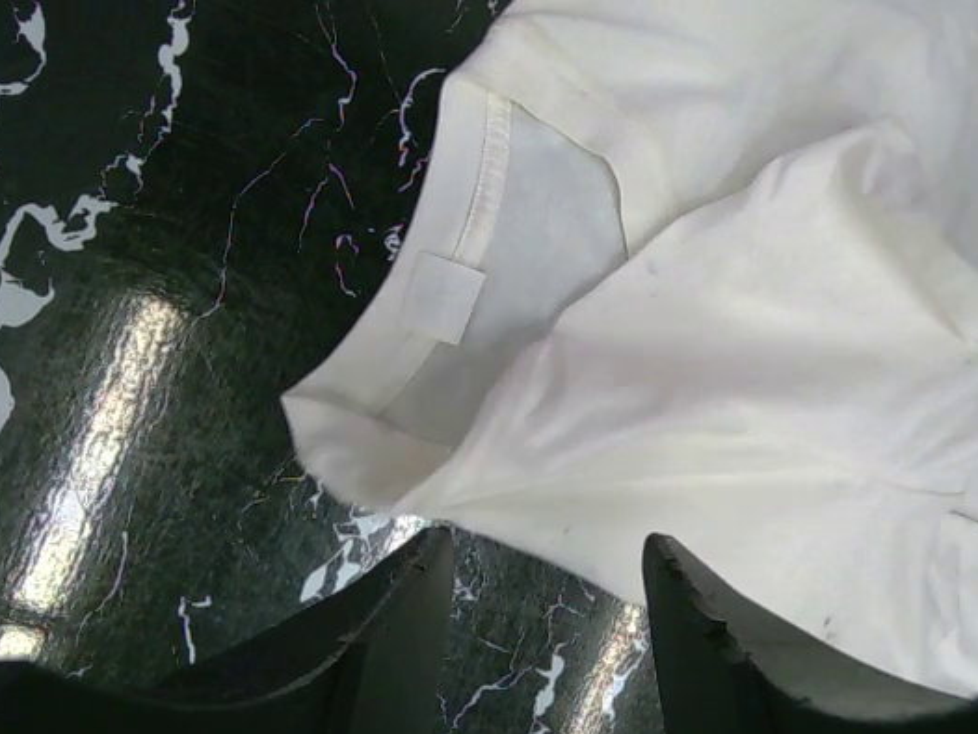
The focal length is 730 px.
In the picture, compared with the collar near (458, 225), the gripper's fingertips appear lower.
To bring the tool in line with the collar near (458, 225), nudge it left.
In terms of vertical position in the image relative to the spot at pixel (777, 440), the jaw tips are further down.
